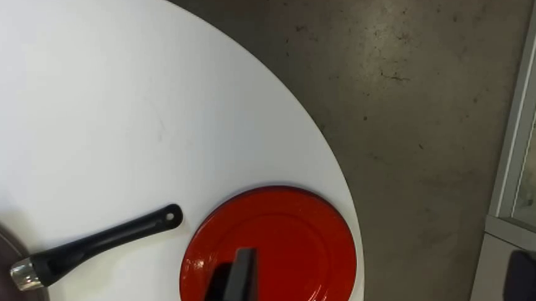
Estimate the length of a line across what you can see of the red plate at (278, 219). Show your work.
Real size ~ 21.4 cm
Edges: (190, 242), (354, 273)
Apparent size = sqrt((354 - 190)**2 + (273 - 242)**2) = 167 px
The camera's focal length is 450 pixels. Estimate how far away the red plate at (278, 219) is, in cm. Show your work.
Distance from the camera = focal length * real size / apparent size = 450 * 21.4 / 167 = 57.7 cm
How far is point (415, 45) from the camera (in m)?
1.337
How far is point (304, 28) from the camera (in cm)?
123.5
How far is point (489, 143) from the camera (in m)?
1.496
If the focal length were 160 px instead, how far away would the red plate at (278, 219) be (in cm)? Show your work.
Distance from the camera = focal length * real size / apparent size = 160 * 21.4 / 167 = 20.5 cm
